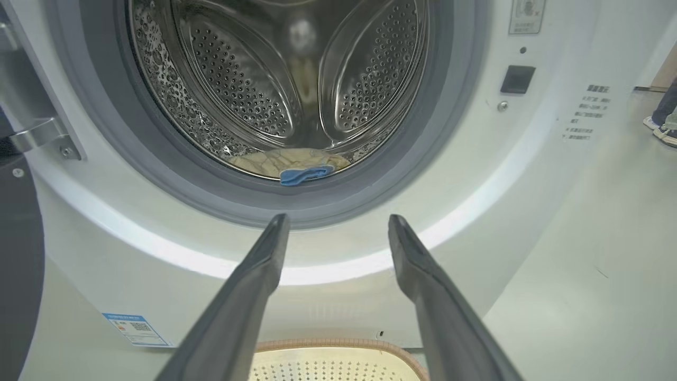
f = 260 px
### depth of the grey gasket @ x=159, y=174
Give it in mm. Reply in plain English.
The range from the camera to the grey gasket @ x=159, y=174 is 254 mm.

### Compute the norm of the vector from the surface at x=150, y=119 to the blue sticker @ x=135, y=329. Give it in mm. Reply in plain English.
A string stretched from the surface at x=150, y=119 to the blue sticker @ x=135, y=329 would measure 357 mm.

### Tell me how far into the scene the surface at x=207, y=282 sits, measured from the camera. Give it in mm. Reply in plain English.
The image puts the surface at x=207, y=282 at a depth of 327 mm.

### What depth does the camera see the blue sticker @ x=135, y=329 at? Give it in mm. Reply in plain English.
The depth of the blue sticker @ x=135, y=329 is 403 mm.

### i need the depth for the surface at x=482, y=121
Give it in mm. Reply in plain English.
The range from the camera to the surface at x=482, y=121 is 227 mm.

### The grey gasket @ x=159, y=174 to the surface at x=313, y=228, how far? Give it in mm. Reply in plain English.
The vector from the grey gasket @ x=159, y=174 to the surface at x=313, y=228 has a length of 168 mm.

